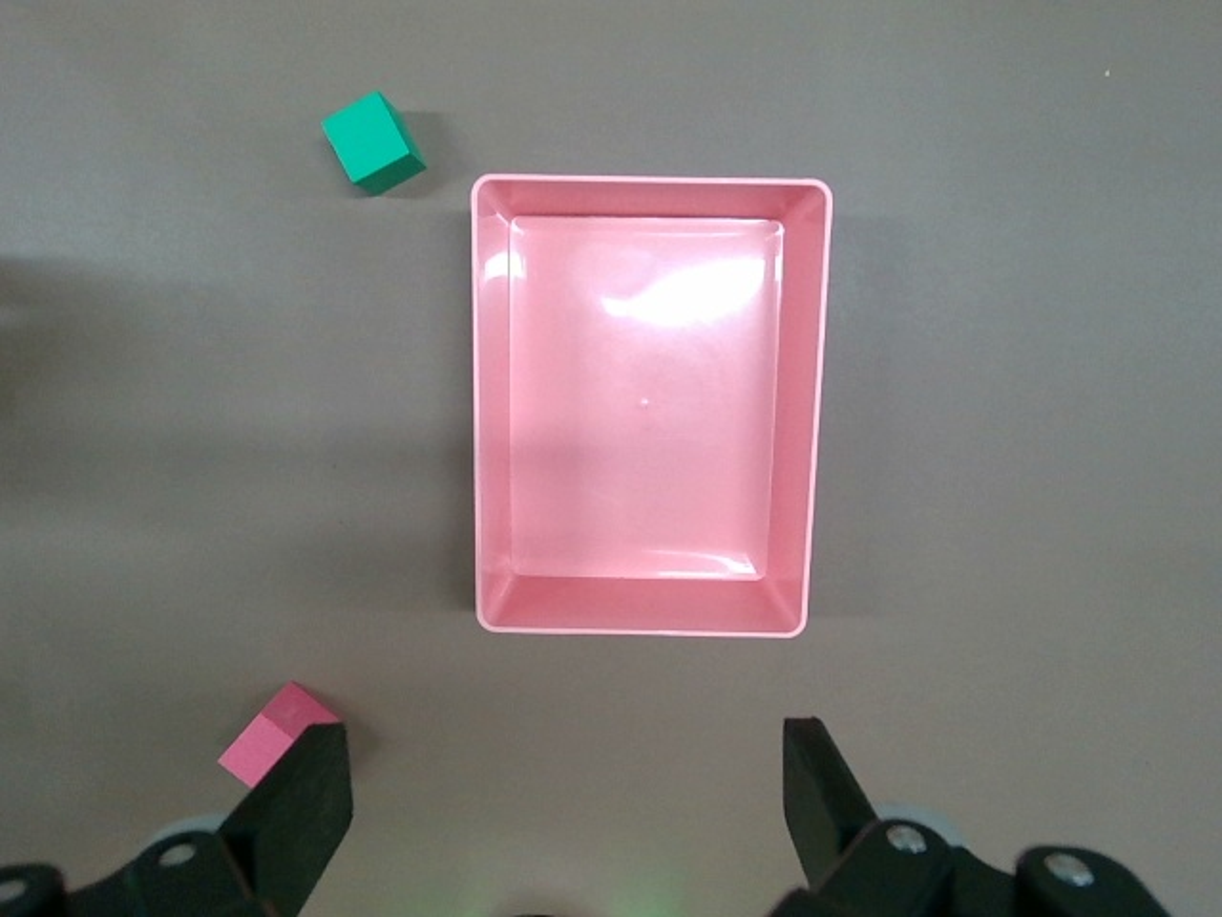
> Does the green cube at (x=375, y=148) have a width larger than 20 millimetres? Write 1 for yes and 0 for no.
1
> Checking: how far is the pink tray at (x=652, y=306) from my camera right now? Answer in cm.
59.5 centimetres
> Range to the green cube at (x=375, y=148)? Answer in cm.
53.2 centimetres
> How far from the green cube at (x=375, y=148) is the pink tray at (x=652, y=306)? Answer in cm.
23.6 centimetres
